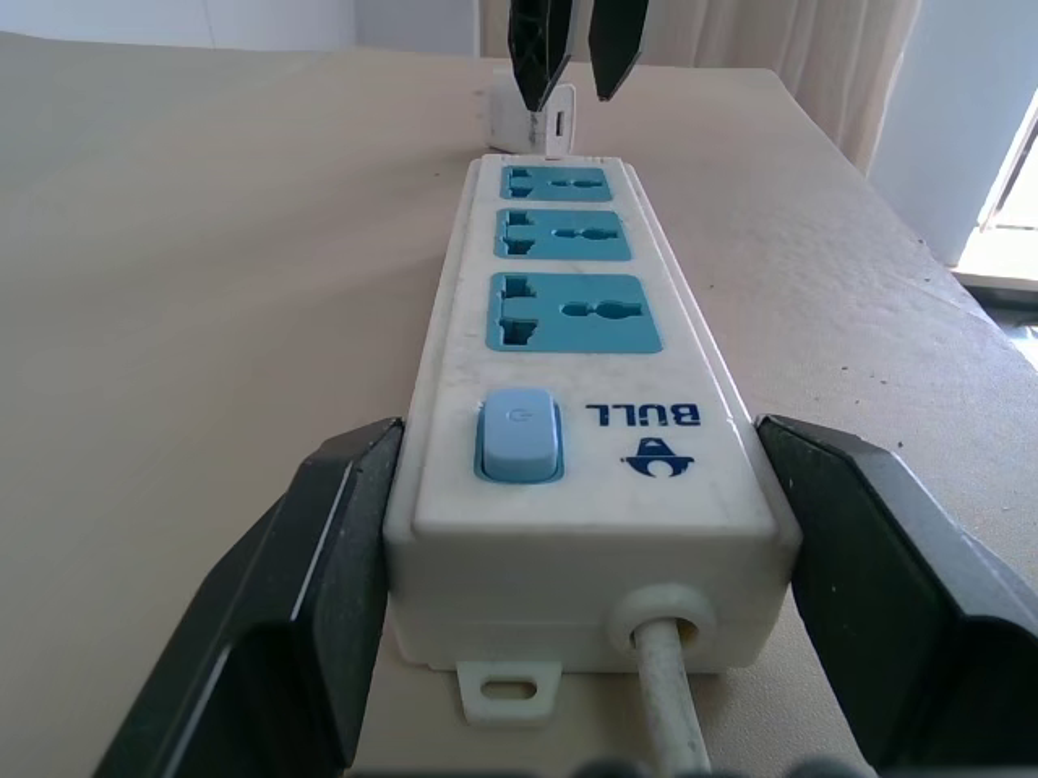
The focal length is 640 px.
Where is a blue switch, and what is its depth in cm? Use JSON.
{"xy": [521, 433], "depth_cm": 9.1}
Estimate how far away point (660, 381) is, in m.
0.110
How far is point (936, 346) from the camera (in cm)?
19.1
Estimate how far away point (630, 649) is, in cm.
9.1
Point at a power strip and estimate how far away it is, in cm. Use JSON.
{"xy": [586, 490], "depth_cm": 8.7}
